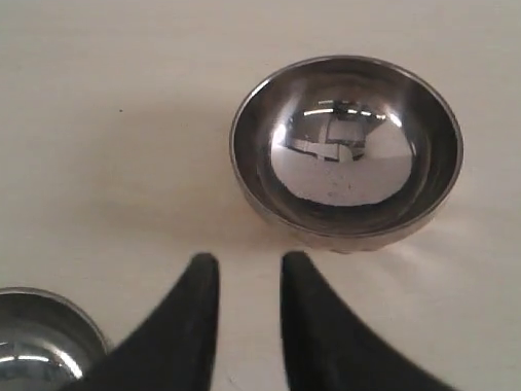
Prompt: Q: how far are the fingertips from the smooth bowl at <347, 143>?
(a) 0.134 m
(b) 0.223 m
Response: b

